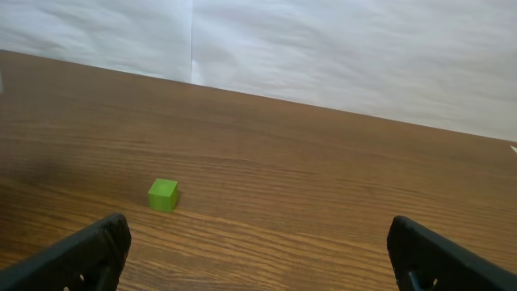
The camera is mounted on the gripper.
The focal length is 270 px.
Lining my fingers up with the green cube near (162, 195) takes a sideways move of 4.4 inches left.
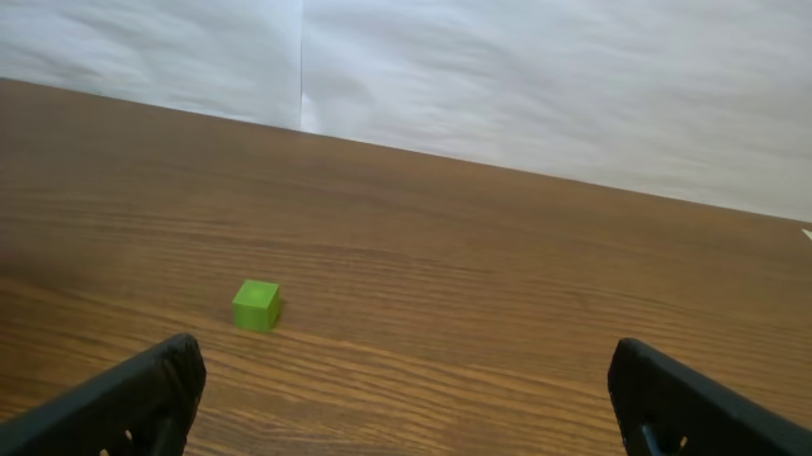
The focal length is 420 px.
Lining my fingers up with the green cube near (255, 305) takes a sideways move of 4.4 inches left.
